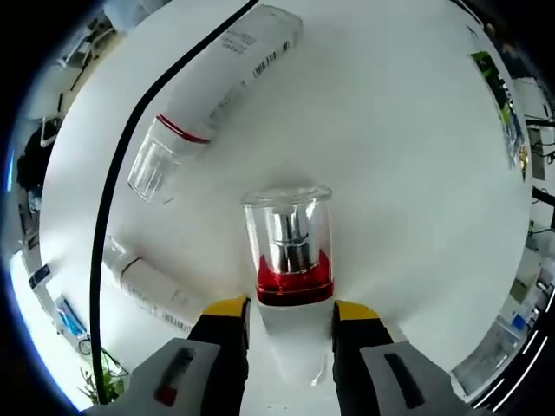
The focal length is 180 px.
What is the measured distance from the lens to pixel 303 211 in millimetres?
74

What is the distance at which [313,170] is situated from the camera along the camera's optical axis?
0.312 feet

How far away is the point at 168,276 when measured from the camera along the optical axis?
4.38 inches

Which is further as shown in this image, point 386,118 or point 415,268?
point 415,268

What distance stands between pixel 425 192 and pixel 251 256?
124 mm

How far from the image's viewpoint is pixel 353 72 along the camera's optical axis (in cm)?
7.8

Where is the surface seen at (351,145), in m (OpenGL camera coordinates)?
(0.034, 0.040, -0.091)

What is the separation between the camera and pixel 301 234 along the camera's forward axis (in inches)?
2.93

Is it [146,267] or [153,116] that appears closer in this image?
[153,116]

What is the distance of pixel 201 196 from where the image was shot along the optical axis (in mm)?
97

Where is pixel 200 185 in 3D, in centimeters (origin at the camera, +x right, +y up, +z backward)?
(-5.0, 1.8, -9.5)

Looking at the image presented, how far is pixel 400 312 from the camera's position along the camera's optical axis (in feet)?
0.43

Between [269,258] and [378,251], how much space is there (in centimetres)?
7.6

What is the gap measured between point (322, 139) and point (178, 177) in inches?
3.35

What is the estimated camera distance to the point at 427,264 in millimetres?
118

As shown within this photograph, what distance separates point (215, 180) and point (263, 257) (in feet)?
0.17
